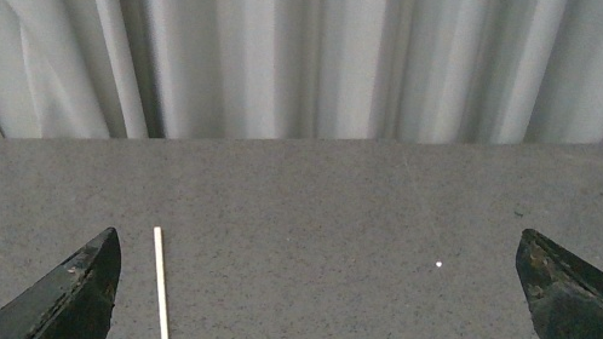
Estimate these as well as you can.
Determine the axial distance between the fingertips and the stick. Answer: 31.9 centimeters
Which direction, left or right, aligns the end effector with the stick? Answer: left
